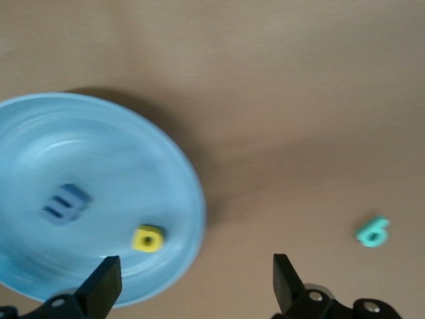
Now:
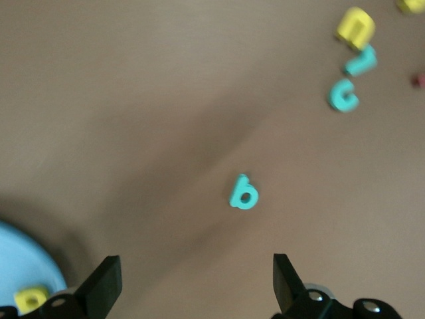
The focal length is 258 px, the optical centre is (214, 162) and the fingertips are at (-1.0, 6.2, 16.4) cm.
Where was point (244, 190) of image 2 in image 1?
[375, 230]
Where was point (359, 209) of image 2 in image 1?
out of view
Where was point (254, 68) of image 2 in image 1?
out of view
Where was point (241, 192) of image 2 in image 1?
[371, 231]
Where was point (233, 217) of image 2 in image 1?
[354, 249]
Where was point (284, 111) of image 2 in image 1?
out of view
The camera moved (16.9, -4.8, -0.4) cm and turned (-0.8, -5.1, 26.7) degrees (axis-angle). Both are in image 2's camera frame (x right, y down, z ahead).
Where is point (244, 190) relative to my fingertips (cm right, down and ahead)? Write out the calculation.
Same point in image 1: (375, 230)
Lens distortion: small
Without the rotation = (375, 230) rotated by (0.8, 5.1, -26.7) degrees = (422, 141)
Shift in x = 422 - 244 = 178 px
Pixels from centre = 422 - 214 = 208 px
Depth = (focal length · move right - pixels from centre · move ahead) / shift = (258 · 16.9 - 208 · (-0.4)) / 178 = (4360.2 - (-83.2)) / 178 = 4443.4 / 178 = 25.0 cm
Right of the camera = (x - centre x) · depth / focal length = (244 - 214) · 25.0 / 258 = 2.9 cm
Down from the camera = (y - centre y) · depth / focal length = (190 - 162) · 25.0 / 258 = 2.7 cm
From the fingertips = (right, down, depth) - fingertips = (2.9, 2.7, 25.0) - (-1.0, 6.2, 16.4) = (3.9, -3.5, 8.6) cm
Is that point where the fingertips would close? no
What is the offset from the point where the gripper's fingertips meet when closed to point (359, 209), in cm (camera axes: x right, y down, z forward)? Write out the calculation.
Same point in image 1: out of view, so can't triangulate
Estimated depth ≈ 27.9 cm
Right of the camera ≈ 15.8 cm
Down from the camera ≈ 5.2 cm
From the fingertips = (right, down, depth) - fingertips = (15.8, 5.2, 27.9) - (-1.0, 6.2, 16.4) = (16.8, -1.0, 11.5) cm
Is that point where the fingertips would close? no
